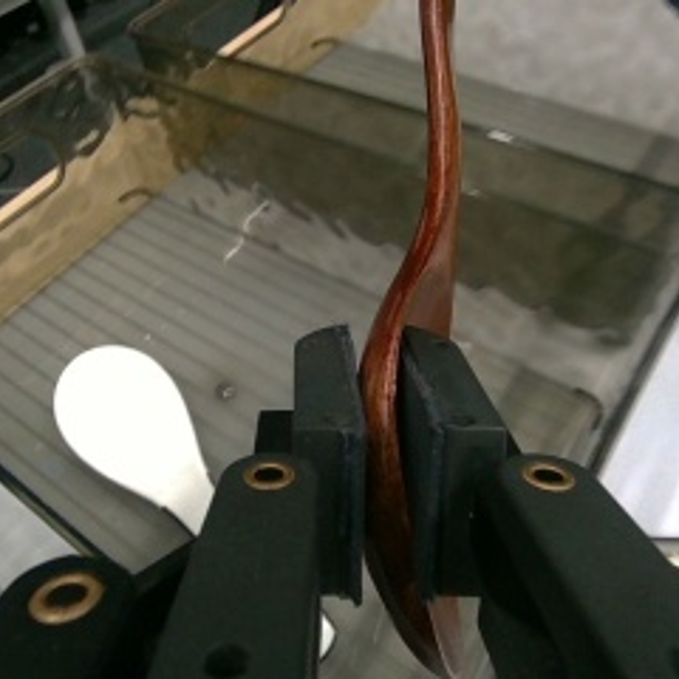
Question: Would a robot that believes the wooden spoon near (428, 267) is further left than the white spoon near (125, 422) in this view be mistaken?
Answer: yes

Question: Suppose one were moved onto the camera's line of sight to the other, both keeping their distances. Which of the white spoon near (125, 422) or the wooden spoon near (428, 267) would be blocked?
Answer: the white spoon

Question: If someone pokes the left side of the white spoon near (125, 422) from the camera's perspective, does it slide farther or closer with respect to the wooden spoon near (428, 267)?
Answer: closer

